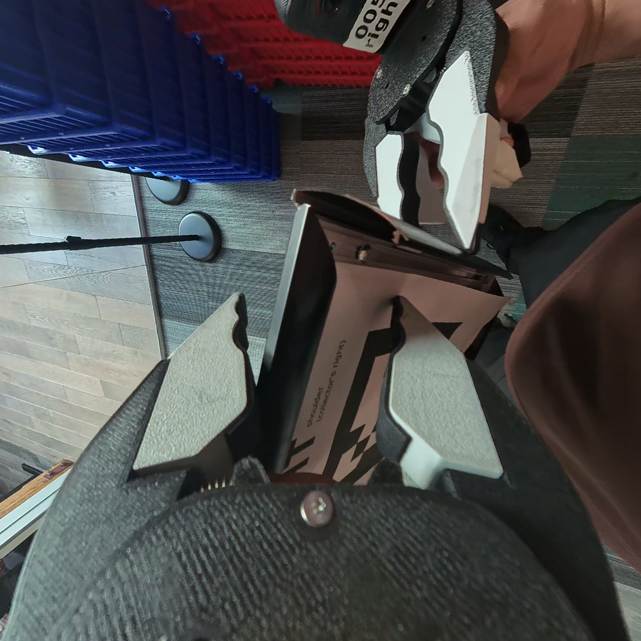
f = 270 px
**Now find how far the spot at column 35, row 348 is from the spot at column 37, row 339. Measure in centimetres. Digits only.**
10.0

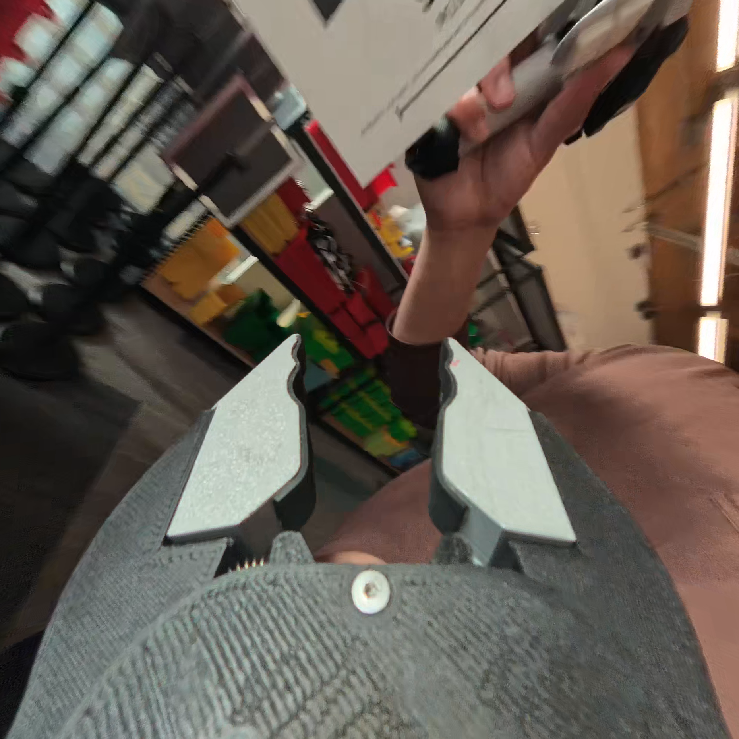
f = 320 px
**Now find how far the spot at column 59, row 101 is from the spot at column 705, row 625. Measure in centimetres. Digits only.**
197.3

